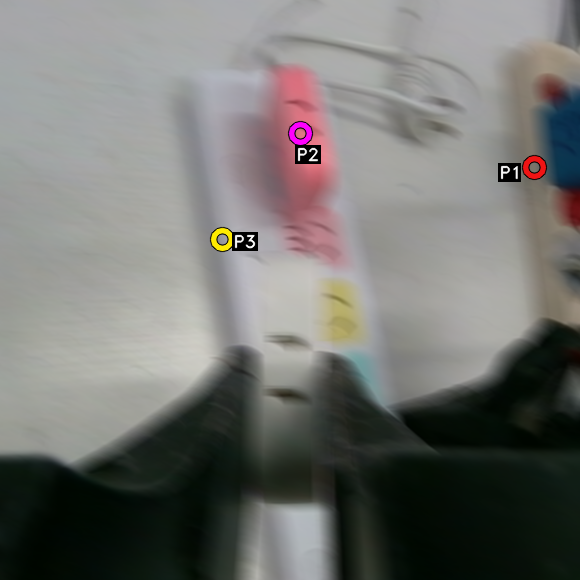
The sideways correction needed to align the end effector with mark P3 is 4 cm left.
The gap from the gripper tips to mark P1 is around 34 cm.
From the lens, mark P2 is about 26 cm away.
